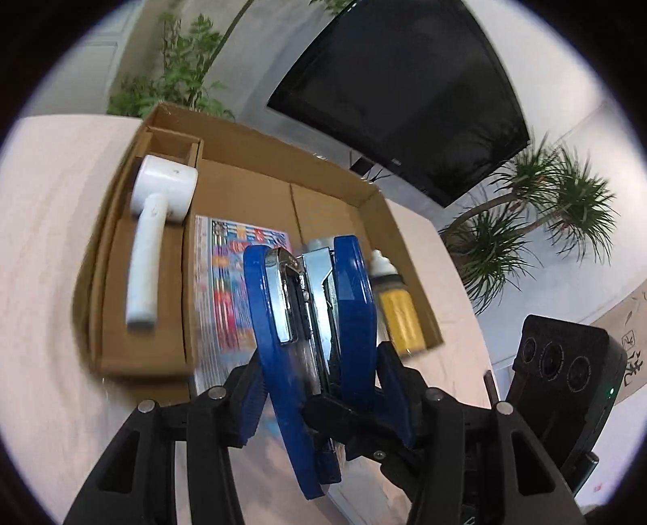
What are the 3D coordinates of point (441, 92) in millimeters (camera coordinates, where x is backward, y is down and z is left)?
(-599, -631, -398)

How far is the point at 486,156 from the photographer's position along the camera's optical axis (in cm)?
89.6

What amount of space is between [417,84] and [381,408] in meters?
0.864

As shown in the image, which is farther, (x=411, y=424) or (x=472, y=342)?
(x=472, y=342)

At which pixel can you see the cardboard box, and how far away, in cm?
(250, 178), 35.1 cm

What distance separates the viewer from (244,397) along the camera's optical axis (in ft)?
0.267

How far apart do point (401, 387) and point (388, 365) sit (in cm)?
1.6

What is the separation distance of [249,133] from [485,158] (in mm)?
1125

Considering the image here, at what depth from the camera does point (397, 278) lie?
0.325 metres

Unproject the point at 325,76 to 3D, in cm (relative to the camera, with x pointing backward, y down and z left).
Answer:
(-52.3, -56.2, -0.4)

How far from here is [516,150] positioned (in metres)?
0.859

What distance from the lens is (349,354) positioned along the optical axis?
10.6cm

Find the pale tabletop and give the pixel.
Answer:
[44, 242]

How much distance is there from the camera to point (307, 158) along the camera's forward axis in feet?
1.225

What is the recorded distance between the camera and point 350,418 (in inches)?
3.94

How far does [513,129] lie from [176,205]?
1.302 metres

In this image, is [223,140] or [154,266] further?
[223,140]

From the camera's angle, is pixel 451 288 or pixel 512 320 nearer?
pixel 451 288

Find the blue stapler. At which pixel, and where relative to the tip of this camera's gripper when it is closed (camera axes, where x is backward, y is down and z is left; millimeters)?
(312, 323), offset (12, -13, 5)

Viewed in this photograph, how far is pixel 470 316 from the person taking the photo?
0.739 metres
